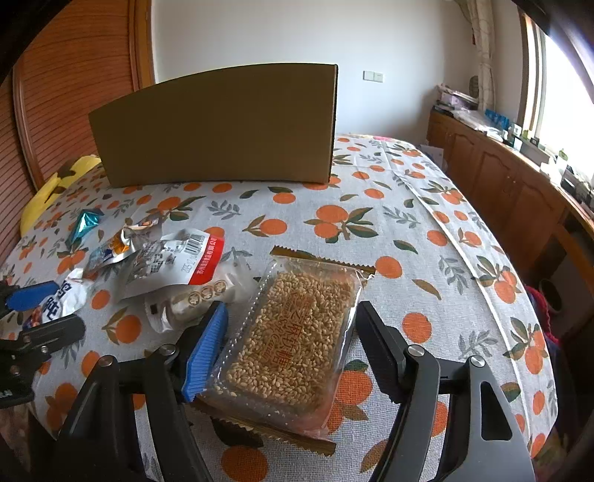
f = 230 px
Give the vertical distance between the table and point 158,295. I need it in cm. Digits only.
1.6

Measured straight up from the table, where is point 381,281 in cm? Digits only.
0.0

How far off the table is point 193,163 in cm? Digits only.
2.6

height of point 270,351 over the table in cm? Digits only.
2.0

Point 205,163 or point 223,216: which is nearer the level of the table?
point 223,216

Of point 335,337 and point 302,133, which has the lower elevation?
point 335,337

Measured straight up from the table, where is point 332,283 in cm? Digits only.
2.1

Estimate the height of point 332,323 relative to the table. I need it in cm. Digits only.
2.0

